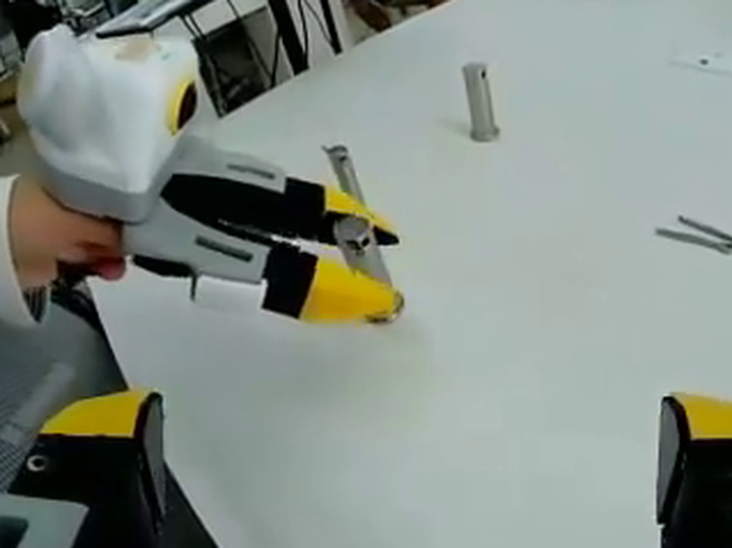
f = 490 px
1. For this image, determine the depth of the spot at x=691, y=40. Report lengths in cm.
I'd estimate 43.4 centimeters.
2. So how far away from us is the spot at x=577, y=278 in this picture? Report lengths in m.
About 0.262 meters from the camera.
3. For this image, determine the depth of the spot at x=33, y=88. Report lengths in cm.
I'd say 14.0 centimeters.
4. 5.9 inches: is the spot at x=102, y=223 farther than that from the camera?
yes
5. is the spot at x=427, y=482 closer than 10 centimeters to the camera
no
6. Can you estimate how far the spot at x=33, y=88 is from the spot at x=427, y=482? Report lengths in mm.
approx 229 millimeters
